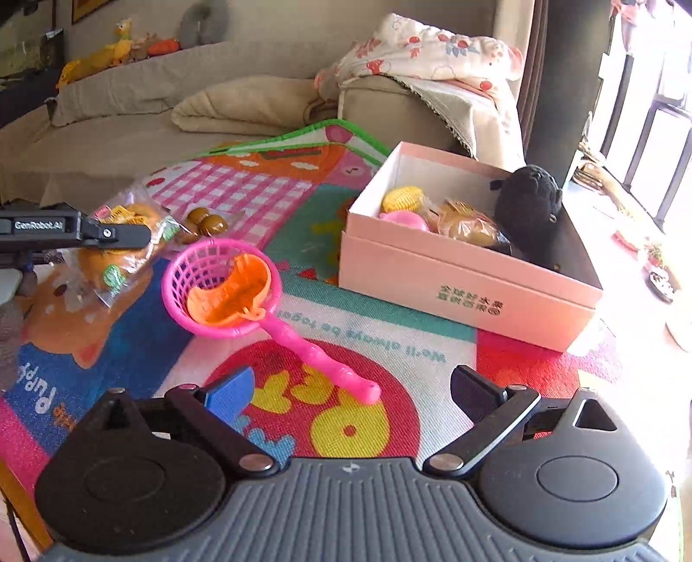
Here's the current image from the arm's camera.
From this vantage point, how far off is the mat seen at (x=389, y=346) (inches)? 8.6
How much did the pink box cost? I can't tell its price from the photo.
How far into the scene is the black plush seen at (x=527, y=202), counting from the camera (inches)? 10.9
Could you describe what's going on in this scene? A robot's gripper faces a surface covered with a colourful, cartoon-patterned mat, with another robotic arm reaching in from the left near a plastic-wrapped item. On the mat are a pink toy net with an orange piece in it and an open pink box holding a black plush and other small things. A beige sofa stands in the background, and bright light comes in from the right.
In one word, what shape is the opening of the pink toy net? Round
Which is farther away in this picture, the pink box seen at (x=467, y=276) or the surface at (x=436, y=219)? surface at (x=436, y=219)
